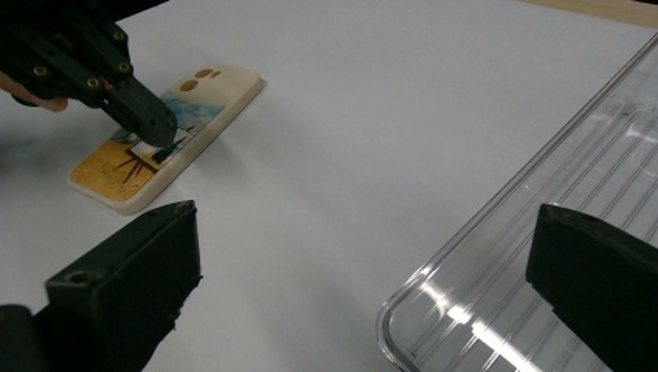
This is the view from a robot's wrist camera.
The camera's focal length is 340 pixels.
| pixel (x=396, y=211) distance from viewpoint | 8.1 in. |
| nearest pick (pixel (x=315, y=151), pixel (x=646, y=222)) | Pixel (x=646, y=222). |
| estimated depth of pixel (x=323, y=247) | 7.8 in. |
